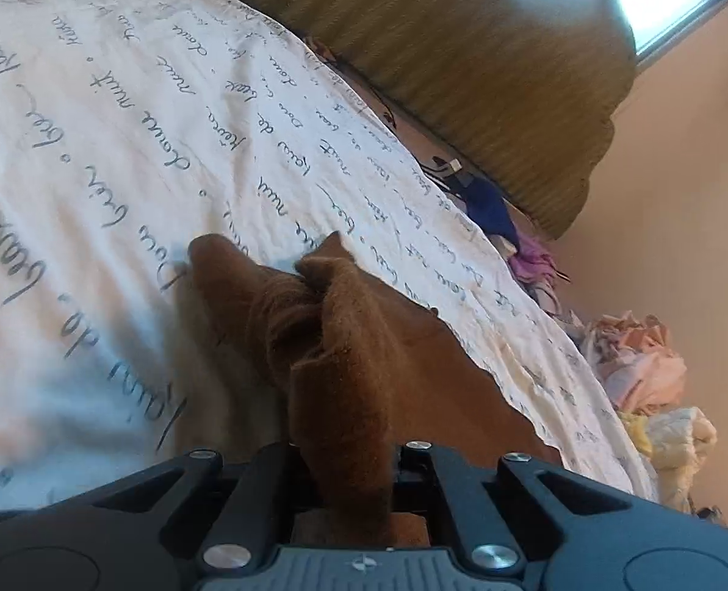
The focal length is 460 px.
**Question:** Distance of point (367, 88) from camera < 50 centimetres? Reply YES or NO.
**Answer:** NO

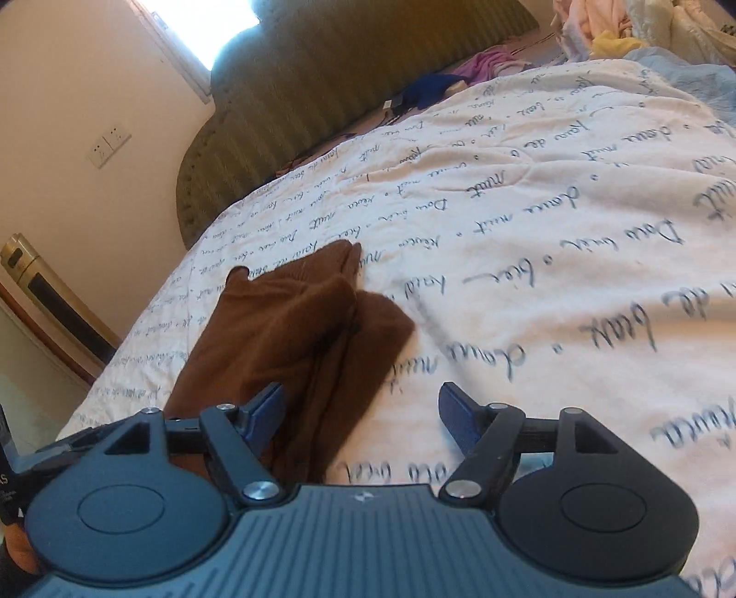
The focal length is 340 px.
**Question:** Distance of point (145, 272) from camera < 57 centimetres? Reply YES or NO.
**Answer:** NO

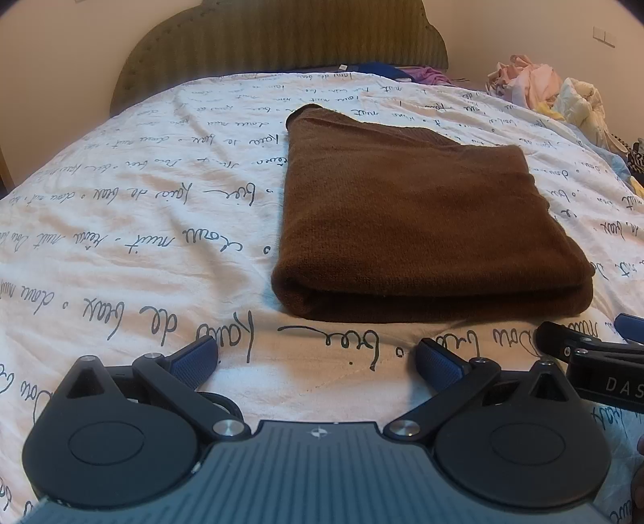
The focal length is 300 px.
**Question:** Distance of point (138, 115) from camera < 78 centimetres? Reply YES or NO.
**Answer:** YES

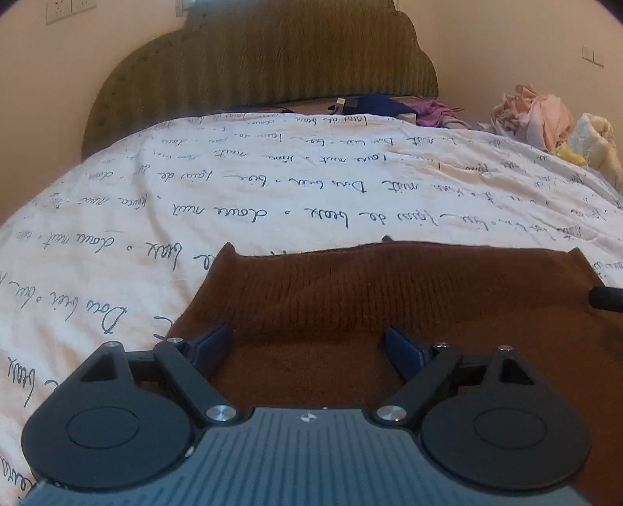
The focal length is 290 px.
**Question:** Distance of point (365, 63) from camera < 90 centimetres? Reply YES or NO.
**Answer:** NO

